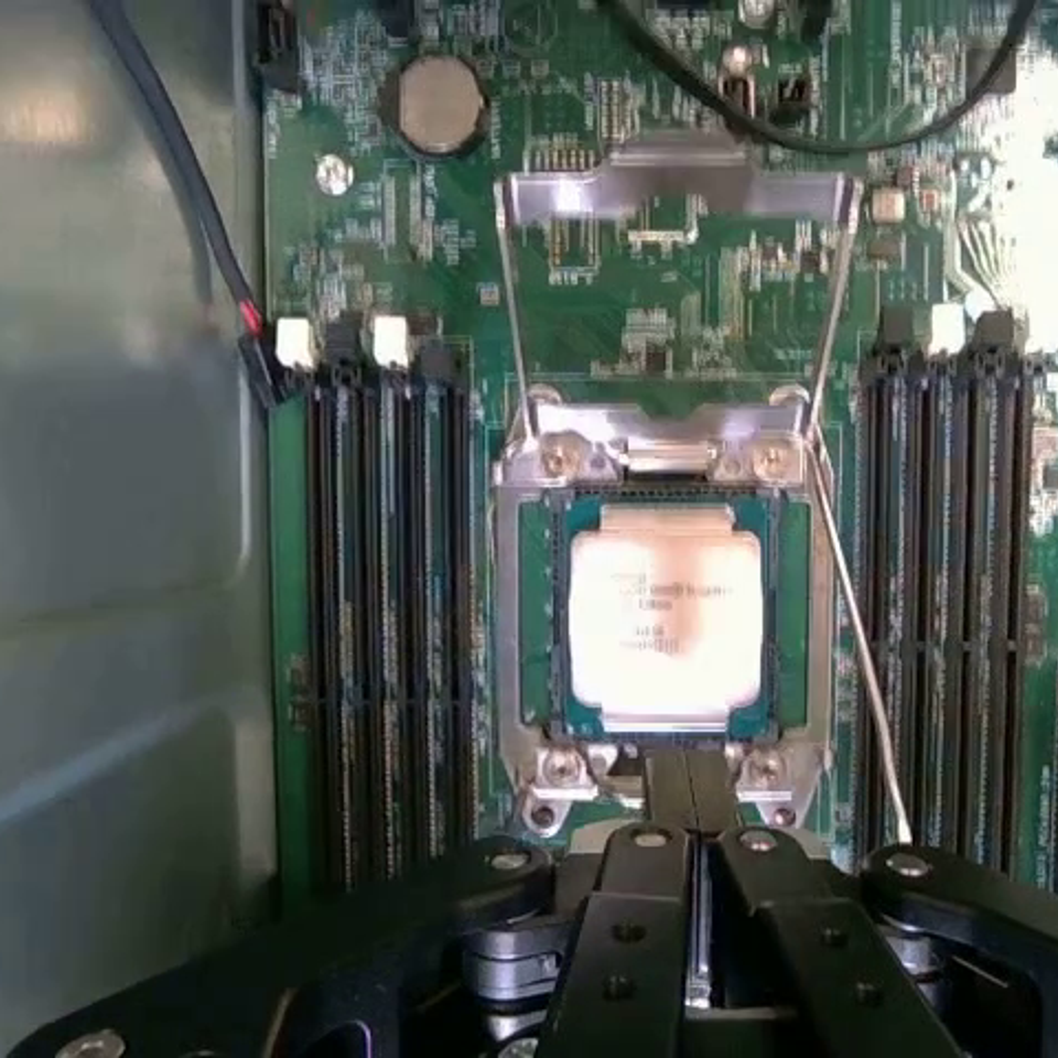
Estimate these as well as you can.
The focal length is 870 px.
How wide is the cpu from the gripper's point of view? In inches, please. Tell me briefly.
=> That'd be about 1.7 inches.
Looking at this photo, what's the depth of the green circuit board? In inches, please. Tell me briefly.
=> It's 7.8 inches away.
